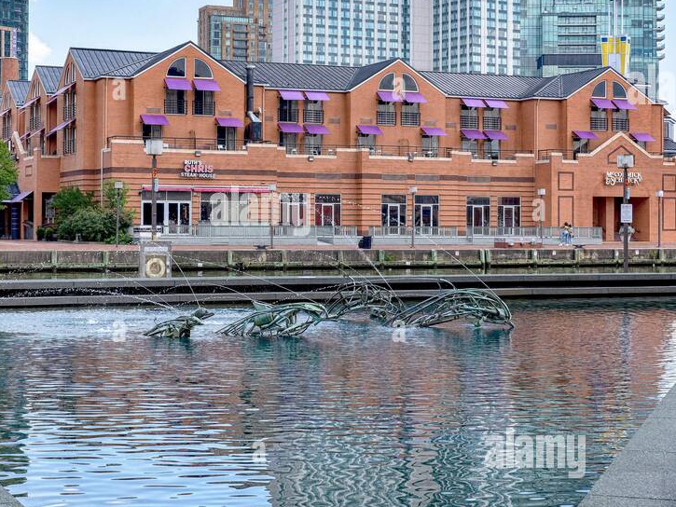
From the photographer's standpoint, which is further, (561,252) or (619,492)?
(561,252)

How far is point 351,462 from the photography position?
9.65 m

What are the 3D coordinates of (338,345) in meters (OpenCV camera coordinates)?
(0.01, 1.65, 19.46)

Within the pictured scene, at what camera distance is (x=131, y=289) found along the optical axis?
92.9 feet

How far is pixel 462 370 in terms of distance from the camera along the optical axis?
16.3 metres

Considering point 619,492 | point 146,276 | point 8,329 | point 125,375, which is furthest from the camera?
point 146,276

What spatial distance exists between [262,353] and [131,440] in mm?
7567

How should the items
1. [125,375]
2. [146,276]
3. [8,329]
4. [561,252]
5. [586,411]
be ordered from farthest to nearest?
[561,252] > [146,276] > [8,329] > [125,375] > [586,411]

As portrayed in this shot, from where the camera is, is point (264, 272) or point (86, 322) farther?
point (264, 272)

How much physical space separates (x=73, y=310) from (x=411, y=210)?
52.4m

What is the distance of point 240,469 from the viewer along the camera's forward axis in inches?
365

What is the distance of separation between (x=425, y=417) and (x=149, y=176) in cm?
5914

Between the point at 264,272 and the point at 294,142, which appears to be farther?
the point at 294,142

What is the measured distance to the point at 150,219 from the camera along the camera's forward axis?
233 ft

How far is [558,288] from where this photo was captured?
33.6 meters

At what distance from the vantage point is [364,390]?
14059mm

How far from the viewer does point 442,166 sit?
80265 mm

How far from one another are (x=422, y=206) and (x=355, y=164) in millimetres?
6164

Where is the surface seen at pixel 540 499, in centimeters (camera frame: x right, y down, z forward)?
(156, 190, 850)

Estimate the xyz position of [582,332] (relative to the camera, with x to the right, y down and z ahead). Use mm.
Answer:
(5029, 1628, 22749)

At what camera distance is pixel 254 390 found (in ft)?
45.5

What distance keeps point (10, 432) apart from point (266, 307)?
10594 millimetres

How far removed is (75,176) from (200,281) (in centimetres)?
4955
